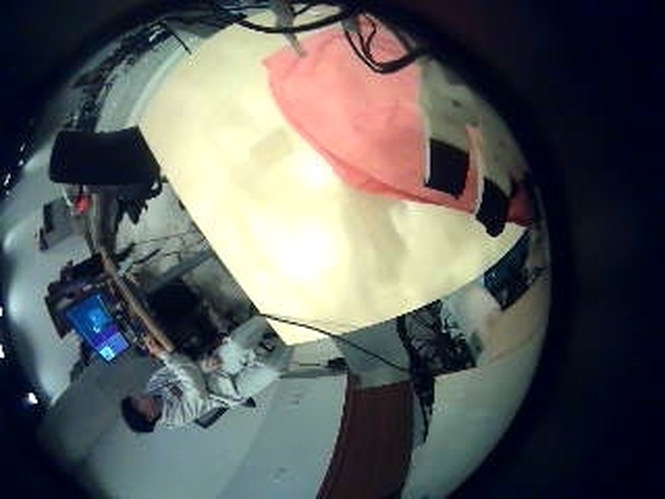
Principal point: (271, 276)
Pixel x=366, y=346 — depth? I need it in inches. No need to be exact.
19 in
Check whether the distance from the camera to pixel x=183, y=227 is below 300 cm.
Yes
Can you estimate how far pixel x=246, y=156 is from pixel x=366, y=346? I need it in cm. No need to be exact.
65 cm
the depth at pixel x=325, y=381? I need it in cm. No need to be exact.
137 cm
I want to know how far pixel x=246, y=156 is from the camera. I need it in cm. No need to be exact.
21 cm
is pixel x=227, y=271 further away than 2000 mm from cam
No
